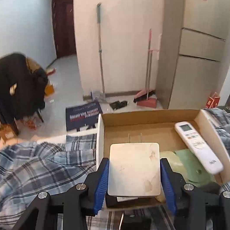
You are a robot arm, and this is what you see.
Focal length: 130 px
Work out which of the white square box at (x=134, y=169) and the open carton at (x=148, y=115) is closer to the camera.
The white square box.
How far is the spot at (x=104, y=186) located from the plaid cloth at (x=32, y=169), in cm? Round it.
20 centimetres.
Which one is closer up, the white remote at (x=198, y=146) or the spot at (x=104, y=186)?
The spot at (x=104, y=186).
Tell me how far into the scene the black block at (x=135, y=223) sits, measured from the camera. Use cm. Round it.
13 centimetres.
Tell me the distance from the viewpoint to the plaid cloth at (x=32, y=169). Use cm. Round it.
20 centimetres.
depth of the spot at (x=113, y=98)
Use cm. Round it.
172 centimetres.
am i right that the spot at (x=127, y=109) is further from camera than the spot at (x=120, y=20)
Yep.
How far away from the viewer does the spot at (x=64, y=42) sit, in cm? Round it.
340 centimetres.
